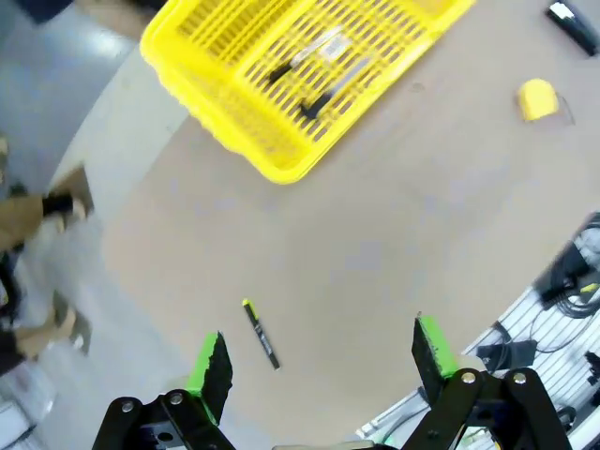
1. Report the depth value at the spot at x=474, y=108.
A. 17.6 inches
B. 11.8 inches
A.
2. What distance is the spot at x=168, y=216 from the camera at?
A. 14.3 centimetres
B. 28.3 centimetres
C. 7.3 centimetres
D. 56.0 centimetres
D.
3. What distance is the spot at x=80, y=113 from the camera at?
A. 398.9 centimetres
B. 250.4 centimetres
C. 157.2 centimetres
C.
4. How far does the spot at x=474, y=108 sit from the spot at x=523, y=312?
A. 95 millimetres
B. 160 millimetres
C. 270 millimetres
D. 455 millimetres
D.
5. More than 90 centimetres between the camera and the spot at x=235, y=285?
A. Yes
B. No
B.
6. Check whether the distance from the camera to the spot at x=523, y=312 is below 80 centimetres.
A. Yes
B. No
A.
